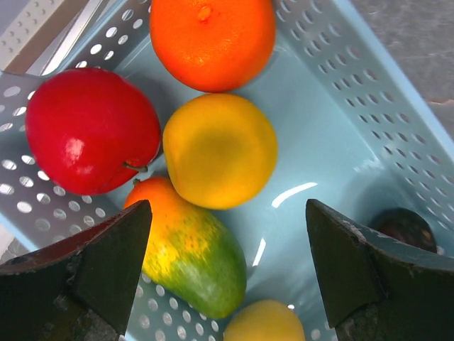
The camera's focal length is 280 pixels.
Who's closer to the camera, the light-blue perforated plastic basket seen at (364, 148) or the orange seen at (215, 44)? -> the orange
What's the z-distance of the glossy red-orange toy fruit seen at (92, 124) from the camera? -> 15.1 centimeters
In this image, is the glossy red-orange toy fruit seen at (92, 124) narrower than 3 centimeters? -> no
